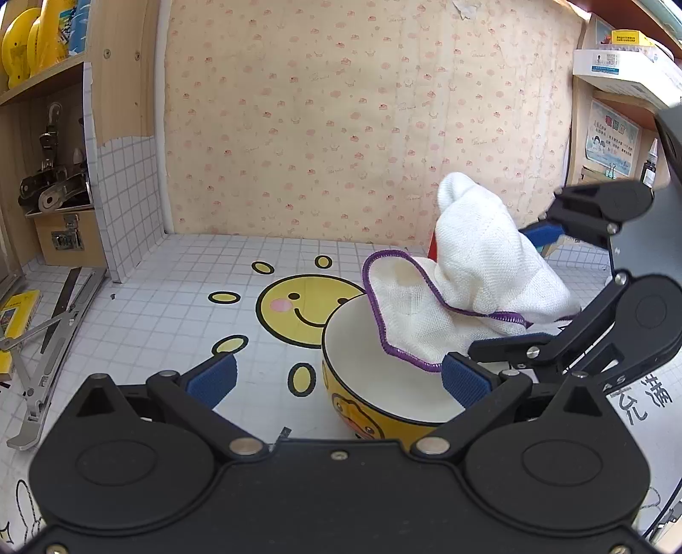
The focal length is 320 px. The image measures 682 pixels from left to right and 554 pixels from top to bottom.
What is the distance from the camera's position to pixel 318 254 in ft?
1.344

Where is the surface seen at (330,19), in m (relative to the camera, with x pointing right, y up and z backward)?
(-0.010, 0.310, -0.285)

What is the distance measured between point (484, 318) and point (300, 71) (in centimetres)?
33.2

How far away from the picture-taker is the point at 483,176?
39.8cm

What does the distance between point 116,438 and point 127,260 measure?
34.4 cm

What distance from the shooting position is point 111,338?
0.763 feet

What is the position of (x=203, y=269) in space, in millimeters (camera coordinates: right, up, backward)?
(-158, 11, -350)

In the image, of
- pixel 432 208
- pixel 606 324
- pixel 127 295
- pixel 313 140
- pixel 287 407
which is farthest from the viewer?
pixel 432 208

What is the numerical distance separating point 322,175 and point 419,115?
0.150 meters

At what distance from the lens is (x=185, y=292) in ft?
1.011

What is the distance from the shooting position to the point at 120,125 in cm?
26.2

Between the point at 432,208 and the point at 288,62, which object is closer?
the point at 288,62

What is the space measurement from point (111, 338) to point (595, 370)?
35.0 cm

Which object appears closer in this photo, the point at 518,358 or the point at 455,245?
the point at 518,358

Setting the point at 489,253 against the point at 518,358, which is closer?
the point at 518,358

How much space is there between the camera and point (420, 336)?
7.60 inches

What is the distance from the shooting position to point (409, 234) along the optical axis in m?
0.449

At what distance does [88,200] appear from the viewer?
0.908 ft

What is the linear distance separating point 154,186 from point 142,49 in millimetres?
194

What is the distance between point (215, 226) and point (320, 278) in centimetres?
18.7

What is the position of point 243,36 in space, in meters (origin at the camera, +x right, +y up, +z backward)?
(-0.115, 0.293, -0.287)

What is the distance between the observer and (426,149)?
14.96 inches

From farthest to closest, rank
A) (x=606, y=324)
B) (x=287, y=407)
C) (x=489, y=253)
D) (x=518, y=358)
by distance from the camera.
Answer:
(x=287, y=407) → (x=489, y=253) → (x=518, y=358) → (x=606, y=324)
